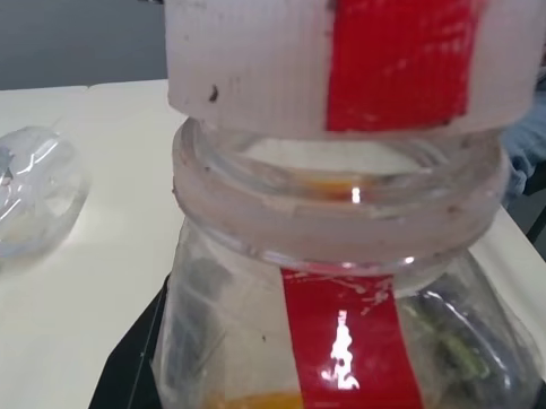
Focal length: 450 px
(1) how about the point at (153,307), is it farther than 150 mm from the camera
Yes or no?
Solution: no
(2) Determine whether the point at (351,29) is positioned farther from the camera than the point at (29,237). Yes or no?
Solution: no
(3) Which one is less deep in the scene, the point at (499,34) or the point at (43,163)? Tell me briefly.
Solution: The point at (499,34) is closer.
